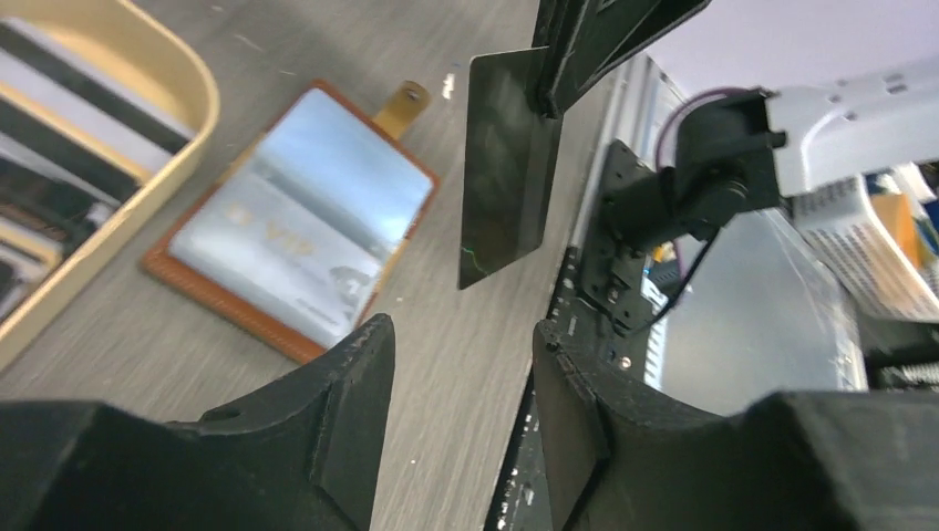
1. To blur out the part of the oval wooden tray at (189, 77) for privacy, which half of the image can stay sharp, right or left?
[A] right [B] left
A
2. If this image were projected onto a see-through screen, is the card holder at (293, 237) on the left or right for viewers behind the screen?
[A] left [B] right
B
